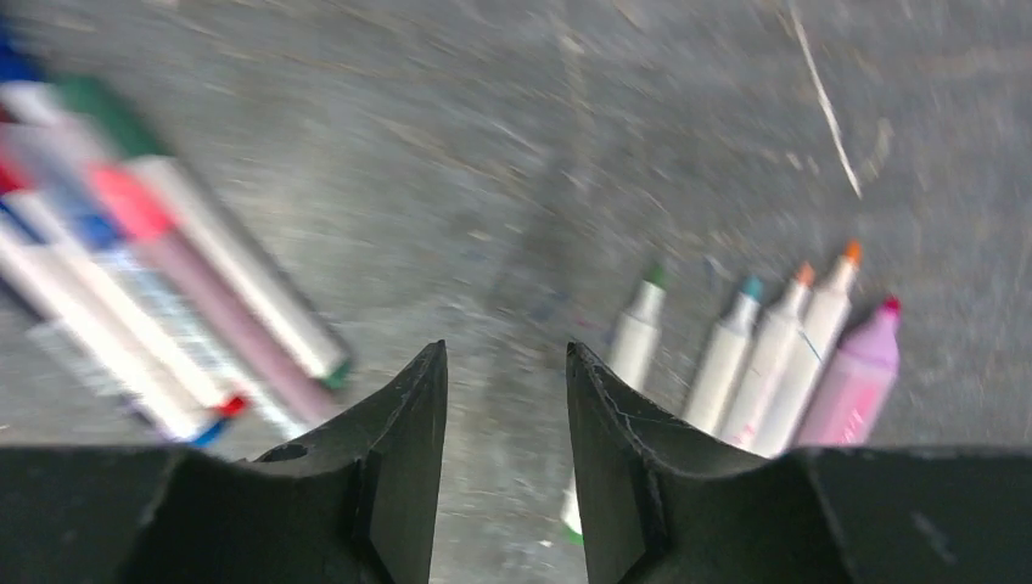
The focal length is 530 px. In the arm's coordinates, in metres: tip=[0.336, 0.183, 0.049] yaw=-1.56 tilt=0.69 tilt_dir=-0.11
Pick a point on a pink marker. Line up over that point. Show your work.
Pink marker: at (854, 388)
Spot straight below the gripper: (497, 316)
Gap right in the picture: about 0.133 m
Gap up in the picture: about -0.028 m
Picture right, in the arm's axes = (cos(yaw), sin(yaw)) = (cos(-1.56), sin(-1.56)) = (0.011, -1.000)
Picture up, in the arm's axes = (-sin(yaw), cos(yaw)) = (1.000, 0.011)
Move = gap right * picture right + gap up * picture up = 0.133 * (0.011, -1.000) + (-0.028) * (1.000, 0.011) = (-0.027, -0.133) m
Target = tip + move = (0.336, 0.183) + (-0.027, -0.133) = (0.309, 0.050) m
Length of the move = sqrt((-0.027)^2 + (-0.133)^2) = 0.136 m
Already lined up (within 0.02 m)? 0.136 >= 0.02, so no
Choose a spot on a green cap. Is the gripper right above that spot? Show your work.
Green cap: at (91, 100)
Spot straight below the gripper: (497, 316)
Gap right in the picture: about -0.123 m
Gap up in the picture: about 0.072 m
Picture right, in the arm's axes = (cos(yaw), sin(yaw)) = (cos(-1.56), sin(-1.56)) = (0.011, -1.000)
Picture up, in the arm's axes = (-sin(yaw), cos(yaw)) = (1.000, 0.011)
Move = gap right * picture right + gap up * picture up = -0.123 * (0.011, -1.000) + 0.072 * (1.000, 0.011) = (0.071, 0.124) m
Target = tip + move = (0.336, 0.183) + (0.071, 0.124) = (0.407, 0.307) m
Length of the move = sqrt(0.071^2 + 0.124^2) = 0.143 m
Lined up (within 0.02 m)? 0.143 >= 0.02, so no
